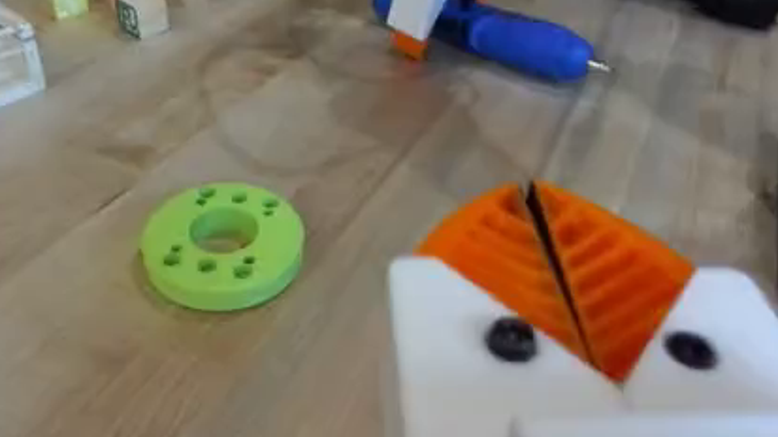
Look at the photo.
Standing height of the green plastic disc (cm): 2.0
